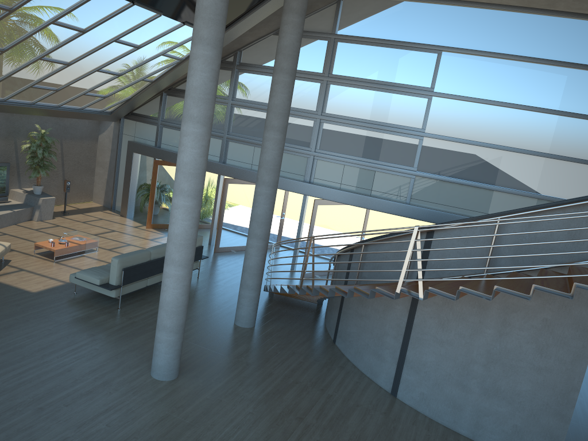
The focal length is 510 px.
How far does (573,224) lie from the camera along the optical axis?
19.4 feet

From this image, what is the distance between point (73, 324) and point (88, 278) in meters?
0.92

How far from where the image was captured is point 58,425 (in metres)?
5.64

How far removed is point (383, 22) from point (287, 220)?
9.02 m

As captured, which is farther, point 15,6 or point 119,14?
point 119,14

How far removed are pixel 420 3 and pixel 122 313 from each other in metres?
8.81

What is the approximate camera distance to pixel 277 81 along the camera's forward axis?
820 centimetres

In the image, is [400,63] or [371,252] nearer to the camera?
[371,252]

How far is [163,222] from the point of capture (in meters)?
14.7

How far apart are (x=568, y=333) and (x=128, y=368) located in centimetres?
569

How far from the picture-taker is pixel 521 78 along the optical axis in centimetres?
1068

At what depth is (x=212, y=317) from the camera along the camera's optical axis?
919 cm

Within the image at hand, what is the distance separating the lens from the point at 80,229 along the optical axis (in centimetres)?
1327

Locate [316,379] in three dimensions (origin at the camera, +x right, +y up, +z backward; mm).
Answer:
(339, -2383, -7617)

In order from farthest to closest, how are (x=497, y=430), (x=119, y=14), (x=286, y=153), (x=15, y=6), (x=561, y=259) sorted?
(x=286, y=153) > (x=119, y=14) > (x=15, y=6) > (x=497, y=430) > (x=561, y=259)

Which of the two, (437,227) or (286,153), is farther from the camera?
(286,153)

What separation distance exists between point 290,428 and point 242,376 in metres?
1.30

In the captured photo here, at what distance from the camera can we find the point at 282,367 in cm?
780

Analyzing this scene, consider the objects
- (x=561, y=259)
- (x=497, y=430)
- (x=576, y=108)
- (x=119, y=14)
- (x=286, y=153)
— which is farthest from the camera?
(x=286, y=153)

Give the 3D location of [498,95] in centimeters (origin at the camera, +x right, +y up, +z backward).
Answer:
(436, 267, -1085)

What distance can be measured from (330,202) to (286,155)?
1.62 m

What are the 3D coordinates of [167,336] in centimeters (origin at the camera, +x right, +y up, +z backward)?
(-168, -154, -676)

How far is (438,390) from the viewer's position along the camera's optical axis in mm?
6991
